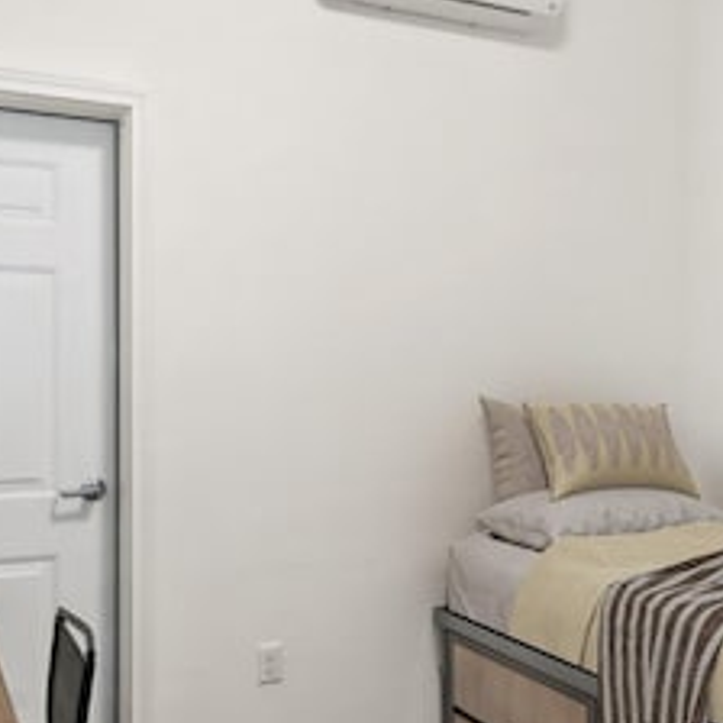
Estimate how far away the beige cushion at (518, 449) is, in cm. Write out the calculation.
Edges: (491, 397), (504, 500)
Actual size ≈ 31.6 cm
Apparent size = √((504 − 491)² + (500 − 397)²) = 104 px
Focal length ≈ 1090 px
Distance = focal length × actual size / apparent size = 1090 × 31.6 / 104 = 331.2 cm
